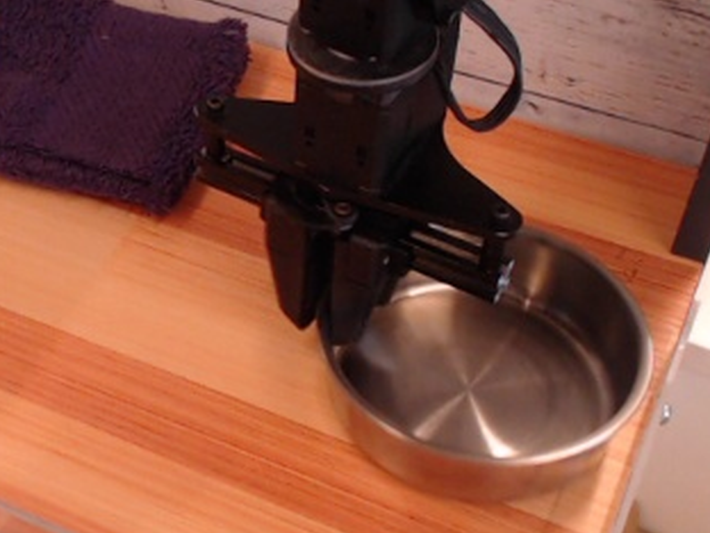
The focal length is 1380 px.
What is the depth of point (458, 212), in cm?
38.3
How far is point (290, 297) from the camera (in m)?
0.435
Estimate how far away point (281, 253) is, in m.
0.422
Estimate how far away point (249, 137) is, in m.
0.408
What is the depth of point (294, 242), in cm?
41.5
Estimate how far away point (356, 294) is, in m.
0.414
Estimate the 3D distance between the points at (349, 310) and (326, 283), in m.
0.028
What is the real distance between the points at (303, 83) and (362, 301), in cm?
7.5
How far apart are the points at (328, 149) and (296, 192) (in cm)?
2.8
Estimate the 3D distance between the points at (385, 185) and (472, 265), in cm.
3.4
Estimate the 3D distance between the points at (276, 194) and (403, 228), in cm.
3.9
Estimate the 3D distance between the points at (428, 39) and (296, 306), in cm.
10.6
